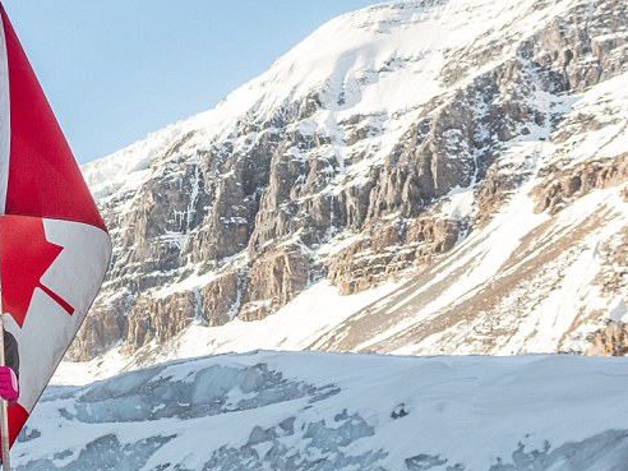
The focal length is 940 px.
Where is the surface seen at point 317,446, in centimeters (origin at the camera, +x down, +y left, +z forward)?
(371, -6, 1649)

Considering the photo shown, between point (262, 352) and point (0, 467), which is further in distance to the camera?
point (262, 352)

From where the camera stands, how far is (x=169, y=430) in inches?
771

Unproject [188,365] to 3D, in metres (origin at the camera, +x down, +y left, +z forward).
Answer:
(3.24, 3.12, 23.10)

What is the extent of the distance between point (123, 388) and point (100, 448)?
3.48 metres

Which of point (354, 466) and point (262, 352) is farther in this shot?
point (262, 352)

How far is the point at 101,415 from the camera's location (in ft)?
74.0

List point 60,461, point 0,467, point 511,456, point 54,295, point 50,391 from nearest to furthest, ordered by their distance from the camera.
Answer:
point 0,467, point 54,295, point 511,456, point 60,461, point 50,391

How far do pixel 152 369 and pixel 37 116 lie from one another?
18537mm

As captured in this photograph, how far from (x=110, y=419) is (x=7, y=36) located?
17424mm

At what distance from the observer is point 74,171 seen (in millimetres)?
6099

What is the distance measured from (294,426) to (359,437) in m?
1.47

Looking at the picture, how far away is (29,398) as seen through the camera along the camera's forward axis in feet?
18.4

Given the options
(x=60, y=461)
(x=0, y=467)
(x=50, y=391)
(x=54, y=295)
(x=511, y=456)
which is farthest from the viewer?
(x=50, y=391)

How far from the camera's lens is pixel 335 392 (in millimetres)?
18267

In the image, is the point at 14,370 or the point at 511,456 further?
the point at 511,456

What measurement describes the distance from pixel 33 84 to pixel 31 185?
68 centimetres

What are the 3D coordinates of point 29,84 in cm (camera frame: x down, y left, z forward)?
(-99, 186, 606)

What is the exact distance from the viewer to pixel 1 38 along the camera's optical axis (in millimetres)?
5984

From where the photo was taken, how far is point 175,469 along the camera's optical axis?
17.8 metres

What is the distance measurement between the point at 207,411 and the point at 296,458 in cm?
495

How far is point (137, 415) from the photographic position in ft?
72.2

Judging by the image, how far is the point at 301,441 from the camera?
1682 centimetres
